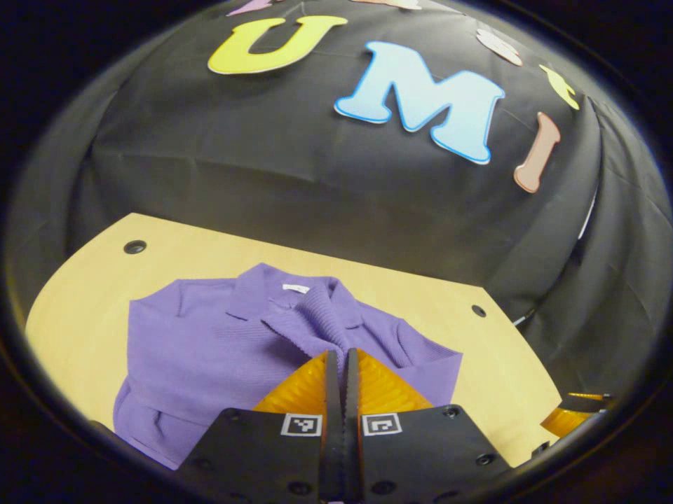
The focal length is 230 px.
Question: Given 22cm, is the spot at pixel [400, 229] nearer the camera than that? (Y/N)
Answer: N

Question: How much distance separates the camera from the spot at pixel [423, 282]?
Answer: 57.4cm from the camera.

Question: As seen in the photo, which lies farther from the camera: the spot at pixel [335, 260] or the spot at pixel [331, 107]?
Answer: The spot at pixel [335, 260] is more distant.

